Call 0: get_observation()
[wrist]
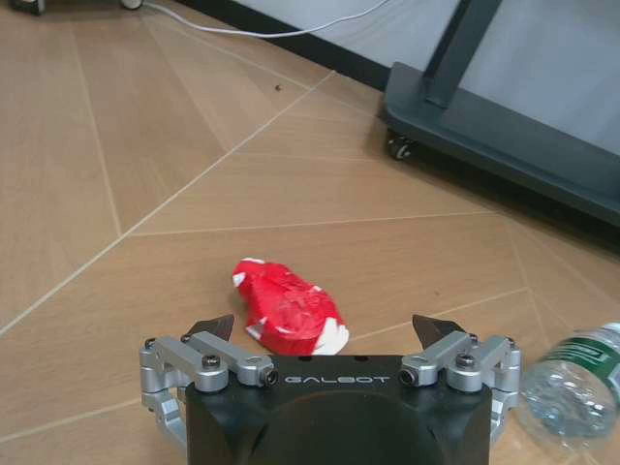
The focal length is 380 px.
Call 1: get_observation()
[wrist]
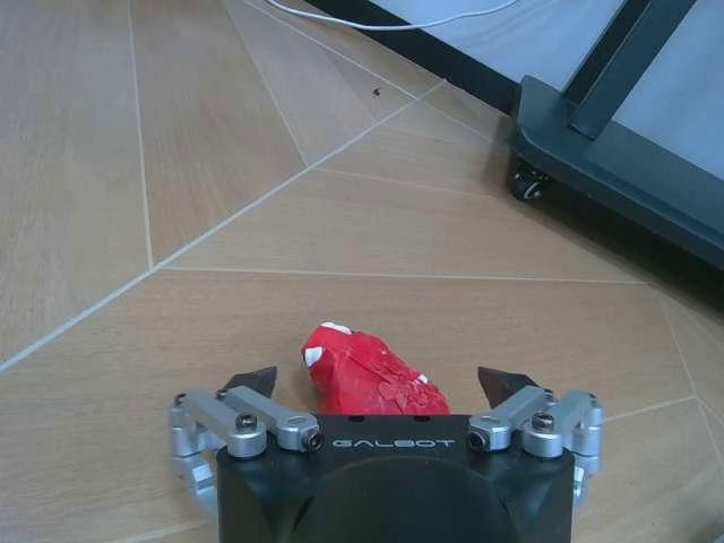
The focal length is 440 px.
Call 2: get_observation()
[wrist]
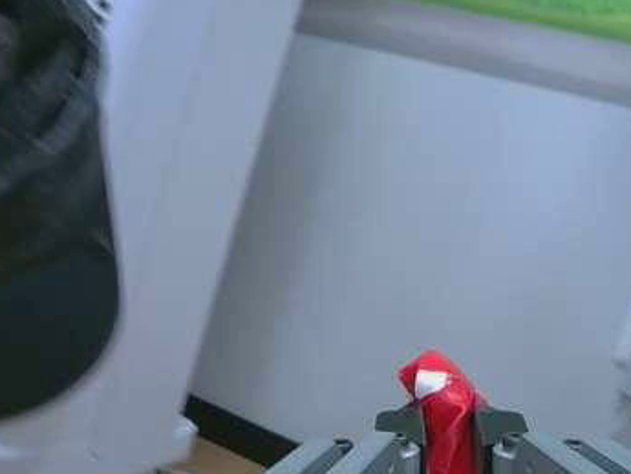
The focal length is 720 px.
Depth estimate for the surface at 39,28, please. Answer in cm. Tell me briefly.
Estimated at 39.0cm.
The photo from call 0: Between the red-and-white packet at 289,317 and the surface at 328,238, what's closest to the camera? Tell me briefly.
The red-and-white packet at 289,317 is closest.
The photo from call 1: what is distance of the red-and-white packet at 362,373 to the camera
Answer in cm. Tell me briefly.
It's about 20.3cm away.
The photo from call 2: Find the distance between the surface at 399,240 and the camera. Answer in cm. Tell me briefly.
Its depth is about 108.6cm.
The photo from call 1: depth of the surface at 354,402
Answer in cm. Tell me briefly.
I'd say 19.6cm.
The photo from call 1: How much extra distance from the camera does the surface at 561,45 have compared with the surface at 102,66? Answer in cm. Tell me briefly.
Depth difference is 42.2cm.
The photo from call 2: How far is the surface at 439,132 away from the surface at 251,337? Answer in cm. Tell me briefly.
44.9cm
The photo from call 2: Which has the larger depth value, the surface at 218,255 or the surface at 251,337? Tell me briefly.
My answer is the surface at 251,337.
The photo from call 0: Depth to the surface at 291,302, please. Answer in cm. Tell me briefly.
Maybe 25.6cm.
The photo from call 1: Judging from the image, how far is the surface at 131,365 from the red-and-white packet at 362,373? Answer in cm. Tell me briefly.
Just about 10.6cm.
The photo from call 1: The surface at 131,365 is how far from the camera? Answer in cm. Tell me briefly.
20.3cm or so.
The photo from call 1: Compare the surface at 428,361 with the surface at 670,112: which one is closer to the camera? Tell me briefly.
The surface at 428,361 is nearer the lens.
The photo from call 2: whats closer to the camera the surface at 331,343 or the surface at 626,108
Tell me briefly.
Should be the surface at 626,108.
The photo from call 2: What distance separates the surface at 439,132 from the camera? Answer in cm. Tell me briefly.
The camera is 106.7cm from the surface at 439,132.
